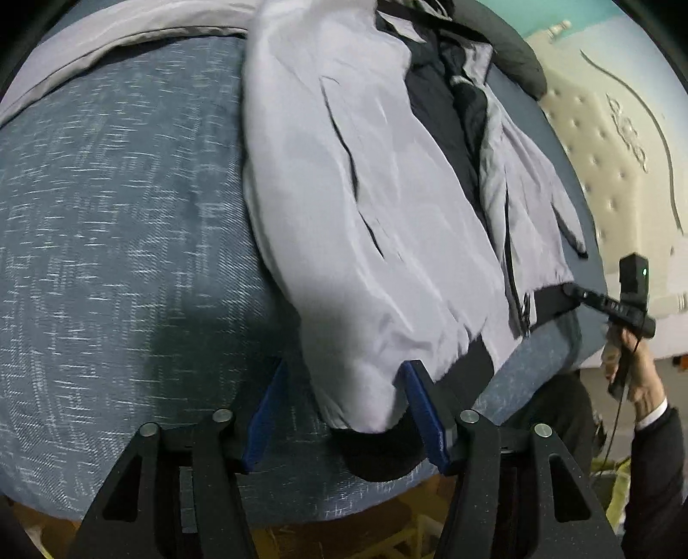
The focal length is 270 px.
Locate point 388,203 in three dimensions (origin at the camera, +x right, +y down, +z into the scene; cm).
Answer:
(2.7, -5.5, 15.4)

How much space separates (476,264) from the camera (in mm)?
186

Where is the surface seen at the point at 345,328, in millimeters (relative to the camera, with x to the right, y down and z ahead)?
(1, 14, 110)

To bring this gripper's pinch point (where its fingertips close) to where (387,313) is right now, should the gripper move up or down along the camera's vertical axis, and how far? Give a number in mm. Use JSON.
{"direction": "up", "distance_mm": 27}

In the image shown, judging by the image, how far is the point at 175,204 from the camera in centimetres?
11.0

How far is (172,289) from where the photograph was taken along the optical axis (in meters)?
0.10

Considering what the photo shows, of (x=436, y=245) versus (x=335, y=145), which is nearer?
(x=335, y=145)

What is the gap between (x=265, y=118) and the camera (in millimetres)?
117

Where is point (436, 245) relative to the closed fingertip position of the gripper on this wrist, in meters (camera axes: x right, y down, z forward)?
(0.062, -0.068, 0.038)

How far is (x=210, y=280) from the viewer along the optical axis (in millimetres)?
114

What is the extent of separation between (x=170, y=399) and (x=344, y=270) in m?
0.10

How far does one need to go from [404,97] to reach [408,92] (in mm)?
54

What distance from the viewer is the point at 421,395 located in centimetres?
9.0

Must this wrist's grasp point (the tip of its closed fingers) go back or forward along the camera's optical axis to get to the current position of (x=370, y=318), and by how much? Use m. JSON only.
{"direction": "back", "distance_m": 0.020}

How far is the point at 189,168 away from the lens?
4.51 inches

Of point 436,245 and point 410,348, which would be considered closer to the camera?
point 410,348

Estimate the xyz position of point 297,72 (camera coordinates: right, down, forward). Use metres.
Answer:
(-0.032, -0.154, 0.134)

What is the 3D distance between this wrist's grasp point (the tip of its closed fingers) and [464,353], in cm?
8.3

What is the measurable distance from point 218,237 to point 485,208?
0.805ft

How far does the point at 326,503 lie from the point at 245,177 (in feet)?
0.61

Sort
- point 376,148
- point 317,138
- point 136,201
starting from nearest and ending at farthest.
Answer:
point 136,201, point 317,138, point 376,148

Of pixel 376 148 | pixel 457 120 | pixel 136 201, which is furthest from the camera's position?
pixel 457 120

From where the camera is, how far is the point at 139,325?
0.09 meters

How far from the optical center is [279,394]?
0.10m

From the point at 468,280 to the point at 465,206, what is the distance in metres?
0.07

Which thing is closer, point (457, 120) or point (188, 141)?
point (188, 141)

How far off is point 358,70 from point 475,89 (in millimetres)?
246
